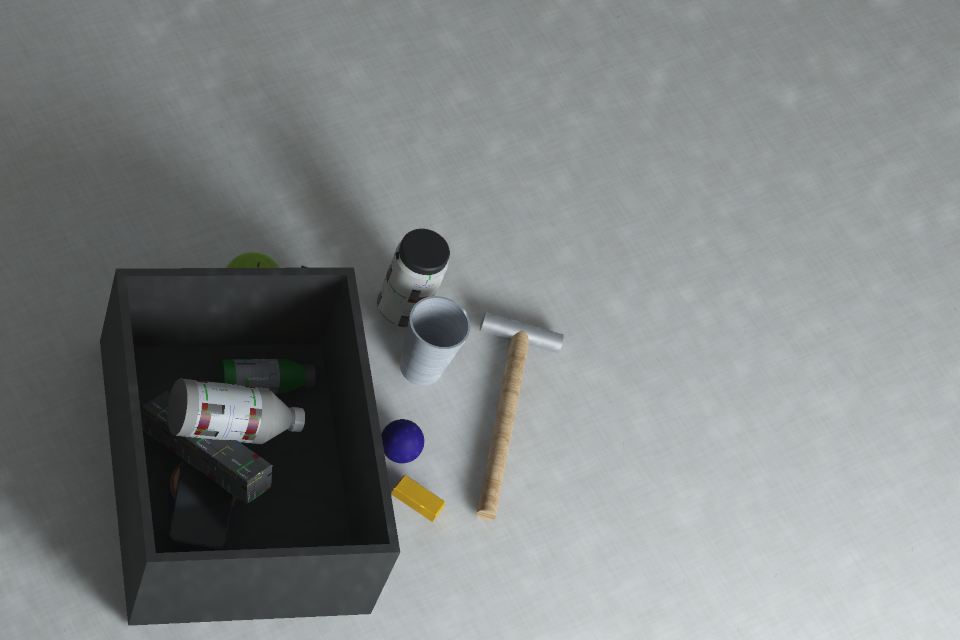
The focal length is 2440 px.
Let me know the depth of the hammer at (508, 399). 3.20m.
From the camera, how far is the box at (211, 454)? 2.96m.
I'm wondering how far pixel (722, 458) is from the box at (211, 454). 0.72m.
